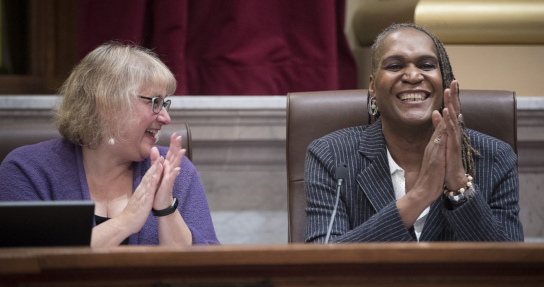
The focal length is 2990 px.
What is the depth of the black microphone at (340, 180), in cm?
569.0
